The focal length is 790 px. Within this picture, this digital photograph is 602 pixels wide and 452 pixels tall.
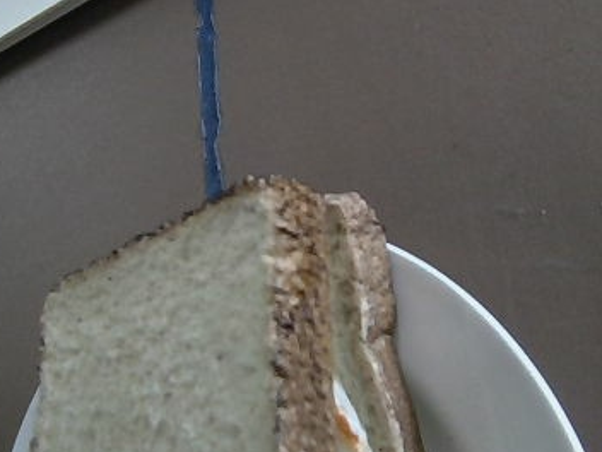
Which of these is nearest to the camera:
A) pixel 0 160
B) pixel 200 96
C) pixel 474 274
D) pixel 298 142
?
pixel 474 274

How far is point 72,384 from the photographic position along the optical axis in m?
0.171

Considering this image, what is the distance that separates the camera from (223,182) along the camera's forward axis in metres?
0.304

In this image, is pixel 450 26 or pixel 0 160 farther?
pixel 0 160

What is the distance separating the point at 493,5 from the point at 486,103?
0.034 meters

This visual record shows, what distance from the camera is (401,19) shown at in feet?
0.925

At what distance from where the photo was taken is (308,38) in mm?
301

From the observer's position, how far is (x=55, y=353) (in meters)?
0.178

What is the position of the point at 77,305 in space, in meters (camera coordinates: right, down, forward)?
(-0.051, 0.018, 0.177)

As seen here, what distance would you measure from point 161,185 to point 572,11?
0.164m

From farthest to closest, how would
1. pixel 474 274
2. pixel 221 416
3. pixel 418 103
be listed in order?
pixel 418 103 > pixel 474 274 > pixel 221 416

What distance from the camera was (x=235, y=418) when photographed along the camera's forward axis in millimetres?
142

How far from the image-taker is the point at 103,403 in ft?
0.537

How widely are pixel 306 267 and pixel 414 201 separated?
0.375 ft

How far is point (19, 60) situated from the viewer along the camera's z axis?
0.399m

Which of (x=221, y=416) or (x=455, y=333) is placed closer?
(x=221, y=416)

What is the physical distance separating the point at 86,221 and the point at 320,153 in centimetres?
11.7

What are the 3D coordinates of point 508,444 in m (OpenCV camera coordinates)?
(0.050, 0.053, 0.200)

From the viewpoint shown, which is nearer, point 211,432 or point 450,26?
point 211,432

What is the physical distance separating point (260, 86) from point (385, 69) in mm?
53

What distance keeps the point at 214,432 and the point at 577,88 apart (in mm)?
159

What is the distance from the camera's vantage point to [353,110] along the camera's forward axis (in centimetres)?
28.2

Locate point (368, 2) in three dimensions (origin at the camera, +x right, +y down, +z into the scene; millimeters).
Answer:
(24, -81, 291)
